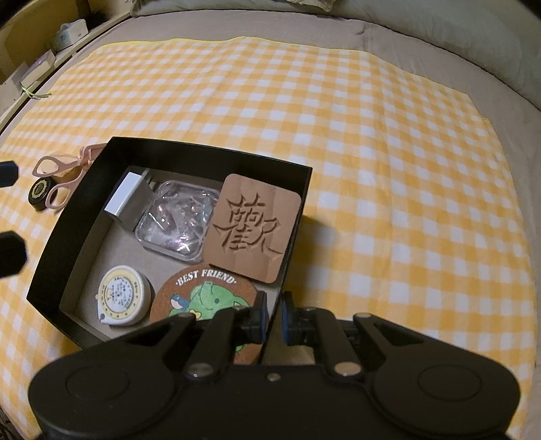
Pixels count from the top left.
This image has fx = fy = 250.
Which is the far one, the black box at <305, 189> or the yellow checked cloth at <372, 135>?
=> the yellow checked cloth
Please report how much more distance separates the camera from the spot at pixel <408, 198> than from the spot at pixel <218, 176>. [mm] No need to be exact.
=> 33 mm
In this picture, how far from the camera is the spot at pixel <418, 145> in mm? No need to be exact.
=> 286 mm
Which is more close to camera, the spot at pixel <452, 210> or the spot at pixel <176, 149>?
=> the spot at pixel <176, 149>
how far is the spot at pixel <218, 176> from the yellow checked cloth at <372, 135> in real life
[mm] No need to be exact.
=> 200 mm
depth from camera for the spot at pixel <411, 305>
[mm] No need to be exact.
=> 197 mm
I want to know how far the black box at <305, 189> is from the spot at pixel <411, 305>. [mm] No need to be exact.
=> 140 mm
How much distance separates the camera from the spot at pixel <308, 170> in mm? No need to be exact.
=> 177 mm
